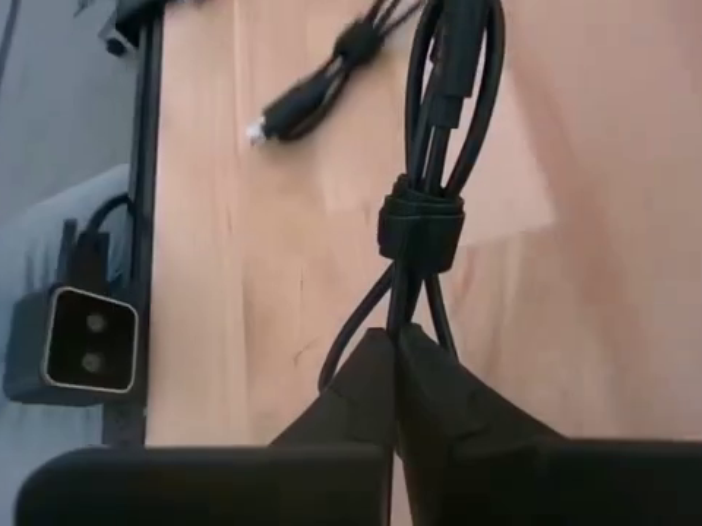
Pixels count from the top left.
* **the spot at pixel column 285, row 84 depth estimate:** 0.258 metres
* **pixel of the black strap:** column 420, row 227
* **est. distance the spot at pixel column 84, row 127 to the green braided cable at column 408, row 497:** no green braided cable in this image
